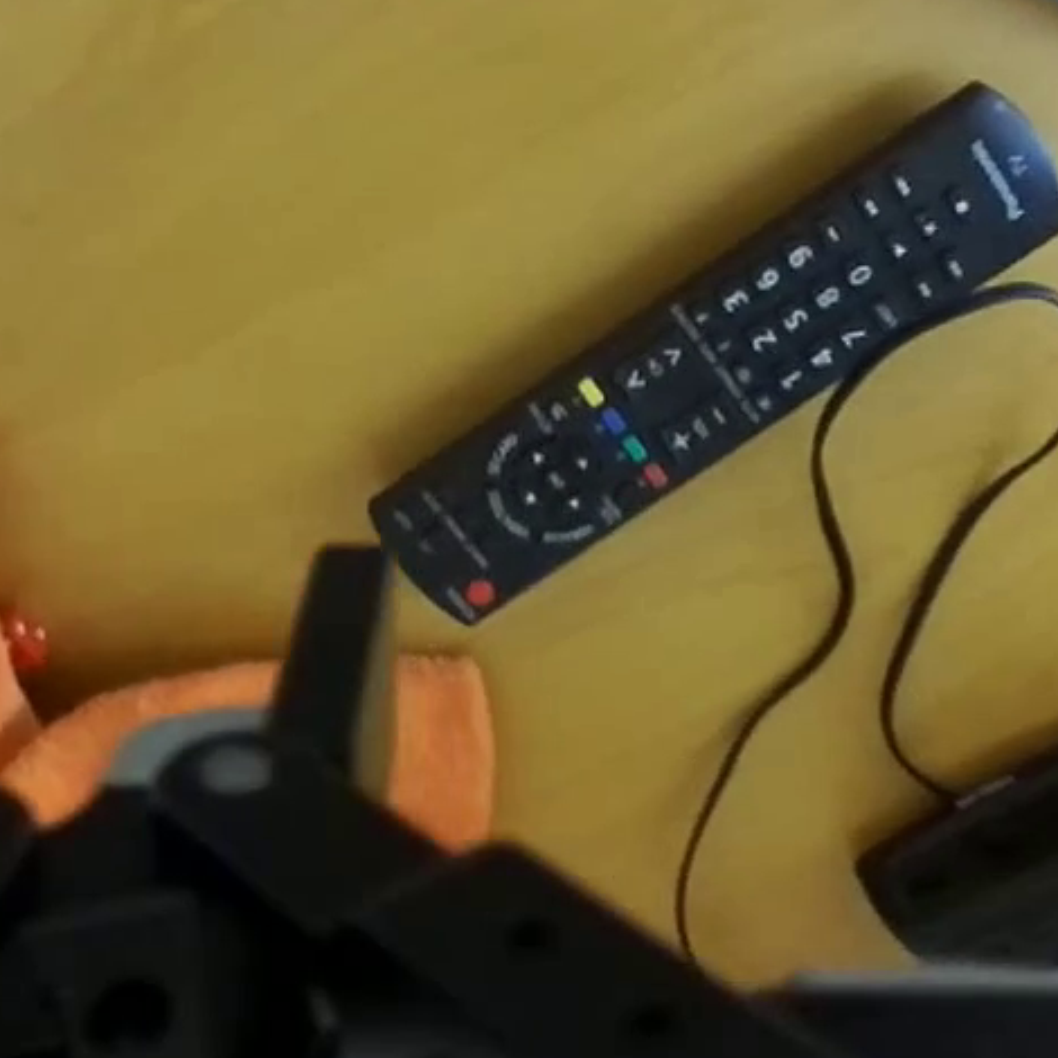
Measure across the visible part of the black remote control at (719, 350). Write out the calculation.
Actual size ≈ 4.8 cm
Opposite edges: (678, 291), (771, 425)
Size in pixels = √((771 − 678)² + (425 − 291)²) = 163 px
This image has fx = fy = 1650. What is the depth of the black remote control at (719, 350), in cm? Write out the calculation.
Distance from the camera = focal length × actual size ÷ size in pixels = 1650 × 4.8 ÷ 163 = 48.6 cm
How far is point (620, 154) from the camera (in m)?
0.461
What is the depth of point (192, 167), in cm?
45.2
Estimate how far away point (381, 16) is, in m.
0.440
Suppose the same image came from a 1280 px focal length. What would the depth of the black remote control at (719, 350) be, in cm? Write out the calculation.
Distance from the camera = focal length × actual size ÷ size in pixels = 1280 × 4.8 ÷ 163 = 37.7 cm
